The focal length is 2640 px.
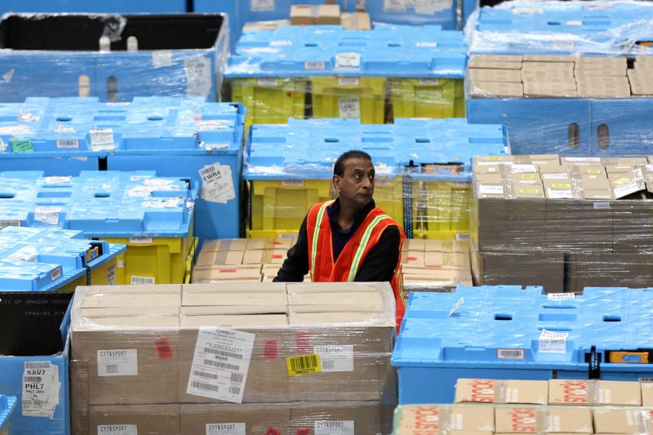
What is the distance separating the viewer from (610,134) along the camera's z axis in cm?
1980

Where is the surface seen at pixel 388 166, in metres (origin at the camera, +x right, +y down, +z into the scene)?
(0.42, -0.35, 18.05)

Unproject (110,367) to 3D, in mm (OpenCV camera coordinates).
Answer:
(-962, 669, 11748)

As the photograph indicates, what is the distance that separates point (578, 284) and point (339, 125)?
11.5 feet

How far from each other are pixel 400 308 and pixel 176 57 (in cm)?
820

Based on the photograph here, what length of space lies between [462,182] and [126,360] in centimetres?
650

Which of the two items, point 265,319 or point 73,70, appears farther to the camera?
point 73,70

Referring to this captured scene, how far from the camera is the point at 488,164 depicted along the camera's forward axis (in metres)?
17.3

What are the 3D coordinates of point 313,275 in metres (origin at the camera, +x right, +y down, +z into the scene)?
(-0.07, 0.30, 13.80)

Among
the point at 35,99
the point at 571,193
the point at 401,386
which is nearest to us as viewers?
the point at 401,386

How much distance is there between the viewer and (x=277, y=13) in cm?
2582

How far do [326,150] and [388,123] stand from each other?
7.71 feet

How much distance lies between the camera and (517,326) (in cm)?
1251

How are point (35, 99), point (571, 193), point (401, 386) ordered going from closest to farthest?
1. point (401, 386)
2. point (571, 193)
3. point (35, 99)

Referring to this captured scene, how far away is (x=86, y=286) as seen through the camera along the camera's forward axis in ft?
41.8

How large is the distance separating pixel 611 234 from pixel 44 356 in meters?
5.74

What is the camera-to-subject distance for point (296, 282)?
12.7 metres

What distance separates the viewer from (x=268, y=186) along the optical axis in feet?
59.6

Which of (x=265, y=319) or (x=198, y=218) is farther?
(x=198, y=218)

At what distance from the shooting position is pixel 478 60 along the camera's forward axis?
20.4 metres

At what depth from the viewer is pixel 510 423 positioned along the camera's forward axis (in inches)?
398

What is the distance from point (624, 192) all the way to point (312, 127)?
11.8ft

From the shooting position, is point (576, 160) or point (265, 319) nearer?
point (265, 319)
